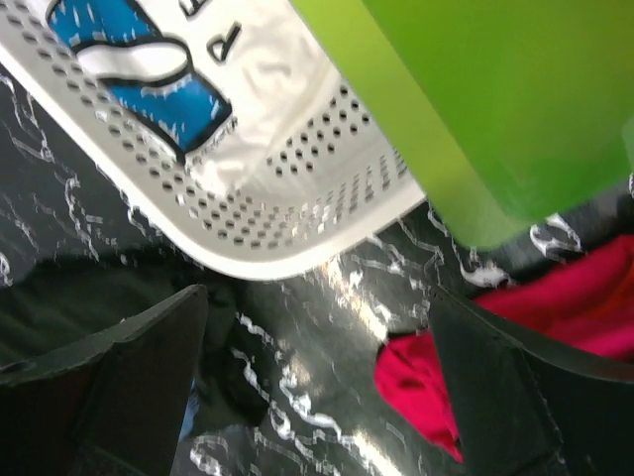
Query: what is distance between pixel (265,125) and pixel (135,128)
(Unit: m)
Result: 0.09 meters
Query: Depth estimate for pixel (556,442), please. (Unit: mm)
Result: 69 millimeters
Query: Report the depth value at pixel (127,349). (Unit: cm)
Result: 9 centimeters
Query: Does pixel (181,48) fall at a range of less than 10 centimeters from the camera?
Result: no
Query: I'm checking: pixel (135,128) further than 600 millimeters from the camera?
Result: no
